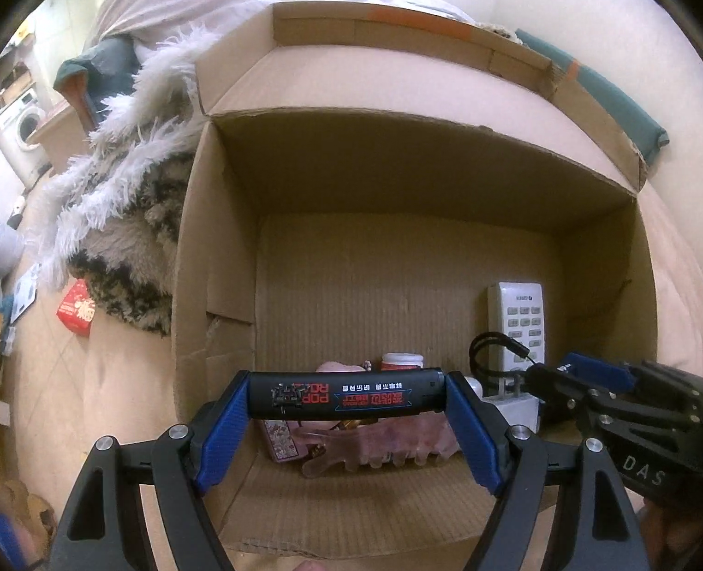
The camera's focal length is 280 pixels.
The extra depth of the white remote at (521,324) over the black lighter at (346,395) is 8 cm.
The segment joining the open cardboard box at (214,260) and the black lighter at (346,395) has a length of 8 cm.
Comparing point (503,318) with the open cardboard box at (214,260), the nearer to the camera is the open cardboard box at (214,260).
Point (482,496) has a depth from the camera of 11 cm.
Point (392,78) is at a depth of 13 cm.
